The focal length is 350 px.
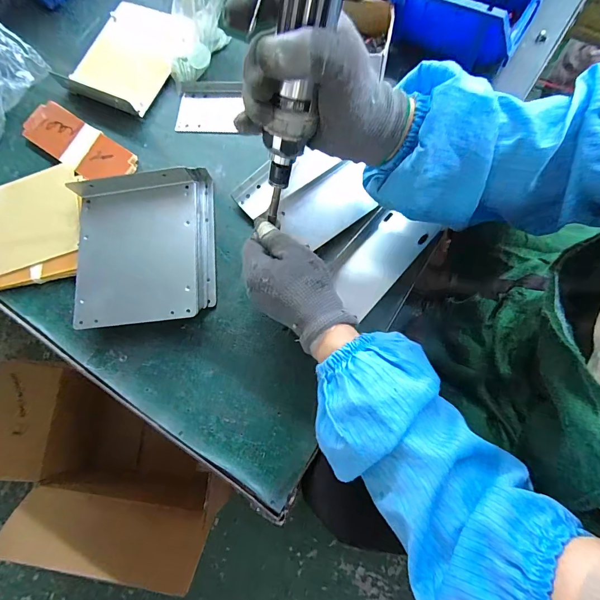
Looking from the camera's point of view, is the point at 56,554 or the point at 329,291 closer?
the point at 329,291

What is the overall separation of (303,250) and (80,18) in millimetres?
536

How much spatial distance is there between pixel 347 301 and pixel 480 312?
248 mm

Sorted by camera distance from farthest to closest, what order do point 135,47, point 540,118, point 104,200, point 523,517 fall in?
point 135,47 → point 104,200 → point 540,118 → point 523,517

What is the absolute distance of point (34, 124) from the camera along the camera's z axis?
1.517 ft

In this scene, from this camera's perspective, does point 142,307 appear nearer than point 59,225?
Yes

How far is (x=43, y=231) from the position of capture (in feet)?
1.388

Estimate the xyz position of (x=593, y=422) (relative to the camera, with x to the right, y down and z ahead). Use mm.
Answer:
(176, 73, 208)

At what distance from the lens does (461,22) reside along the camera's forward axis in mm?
380

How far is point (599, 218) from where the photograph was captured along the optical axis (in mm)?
284

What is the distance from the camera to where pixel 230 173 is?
1.408 feet

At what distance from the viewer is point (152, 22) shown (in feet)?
1.590

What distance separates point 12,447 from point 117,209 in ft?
2.760

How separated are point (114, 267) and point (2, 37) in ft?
1.068

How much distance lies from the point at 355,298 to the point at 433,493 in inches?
7.60

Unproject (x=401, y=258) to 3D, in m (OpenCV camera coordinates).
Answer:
(0.109, -0.044, 0.376)

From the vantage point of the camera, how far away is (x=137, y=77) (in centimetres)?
46.7

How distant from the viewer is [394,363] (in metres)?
0.274

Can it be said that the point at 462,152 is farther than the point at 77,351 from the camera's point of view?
No

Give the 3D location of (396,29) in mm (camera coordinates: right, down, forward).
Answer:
(117, -328, 423)

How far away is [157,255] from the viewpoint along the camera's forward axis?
1.281ft

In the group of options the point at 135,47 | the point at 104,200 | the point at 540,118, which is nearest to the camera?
the point at 540,118

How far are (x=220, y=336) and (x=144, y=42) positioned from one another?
0.420 m
